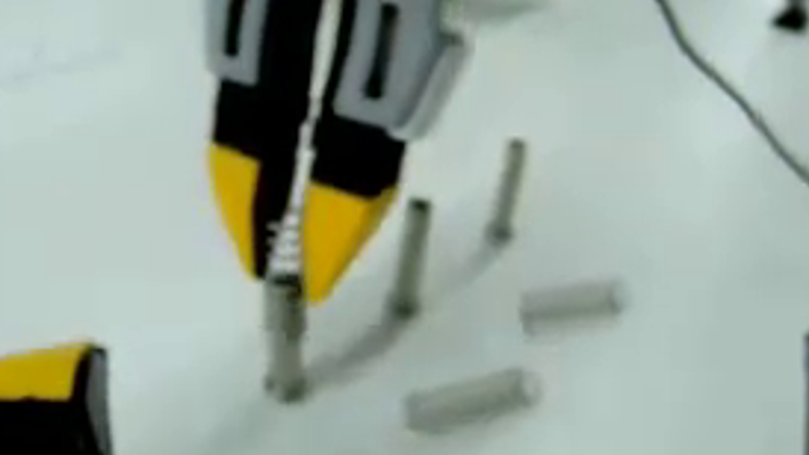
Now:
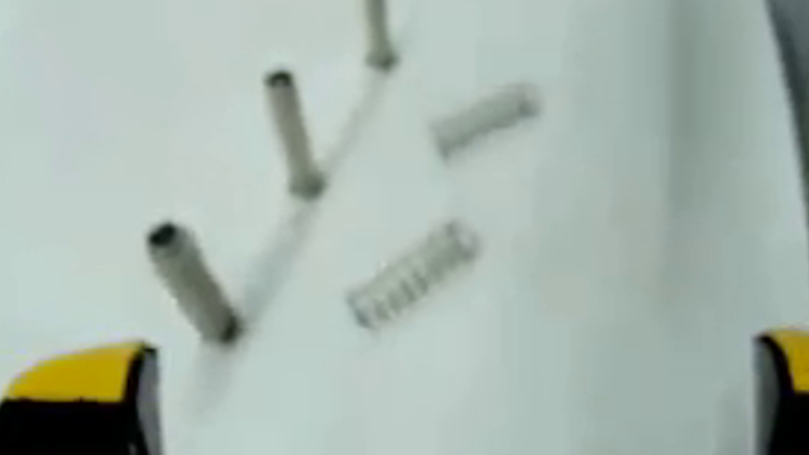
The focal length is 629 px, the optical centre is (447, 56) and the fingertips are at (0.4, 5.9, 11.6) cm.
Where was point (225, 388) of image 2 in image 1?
[274, 435]
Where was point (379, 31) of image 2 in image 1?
[506, 205]
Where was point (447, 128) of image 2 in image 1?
[538, 300]
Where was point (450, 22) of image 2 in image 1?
[569, 217]
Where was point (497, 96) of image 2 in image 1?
[591, 283]
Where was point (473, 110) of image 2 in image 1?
[566, 289]
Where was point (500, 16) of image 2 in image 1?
[613, 225]
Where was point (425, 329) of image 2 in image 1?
[471, 450]
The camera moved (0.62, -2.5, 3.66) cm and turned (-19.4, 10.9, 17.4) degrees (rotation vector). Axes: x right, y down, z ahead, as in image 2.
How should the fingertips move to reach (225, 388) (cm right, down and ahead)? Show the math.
Match in image 1: (274, 435)
Lens distortion: too large to triangulate
Estimated depth ≈ 18.1 cm
Right of the camera ≈ -7.5 cm
Down from the camera ≈ 11.1 cm
Offset = (right, down, depth) - fingertips = (-7.5, 11.1, 18.1) - (0.4, 5.9, 11.6) = (-7.9, 5.2, 6.5) cm
Is that point where the fingertips would close? no
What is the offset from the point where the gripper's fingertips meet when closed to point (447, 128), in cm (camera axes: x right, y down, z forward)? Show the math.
Match in image 1: (538, 300)
Lens distortion: too large to triangulate
Estimated depth ≈ 27.2 cm
Right of the camera = (x - centre x) × depth / focal length = (447 - 447) × 27.2 / 629 = 0.0 cm
Down from the camera = (y - centre y) × depth / focal length = (128 - 56) × 27.2 / 629 = 3.1 cm
Offset = (right, down, depth) - fingertips = (0.0, 3.1, 27.2) - (0.4, 5.9, 11.6) = (-0.4, -2.8, 15.6) cm
Is that point where the fingertips would close? no
